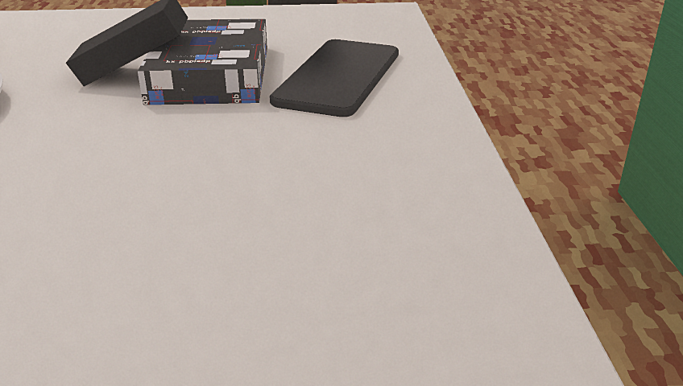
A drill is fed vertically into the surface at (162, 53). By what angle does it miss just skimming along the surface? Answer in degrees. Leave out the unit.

90

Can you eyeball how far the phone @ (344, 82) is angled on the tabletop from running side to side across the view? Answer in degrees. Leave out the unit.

71

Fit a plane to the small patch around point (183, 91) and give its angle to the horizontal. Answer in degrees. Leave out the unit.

90

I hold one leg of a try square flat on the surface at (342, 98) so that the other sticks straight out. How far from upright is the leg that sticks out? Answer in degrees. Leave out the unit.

0

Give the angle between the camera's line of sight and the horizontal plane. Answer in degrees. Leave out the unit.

32

